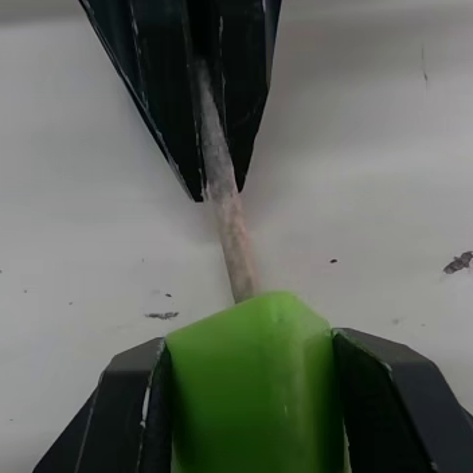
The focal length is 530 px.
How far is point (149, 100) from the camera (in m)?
0.09
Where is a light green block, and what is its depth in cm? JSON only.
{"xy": [254, 391], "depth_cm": 8.0}
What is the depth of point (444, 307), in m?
0.10
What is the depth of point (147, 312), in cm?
10.6
